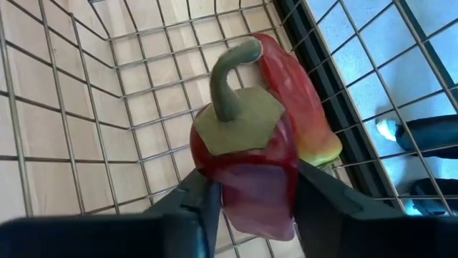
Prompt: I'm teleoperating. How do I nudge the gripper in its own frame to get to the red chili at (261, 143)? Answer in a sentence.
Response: The fingertips will meet the red chili at (261, 143) after a gripper-frame move of 0.0cm right, 2.5cm up and 2.6cm back.

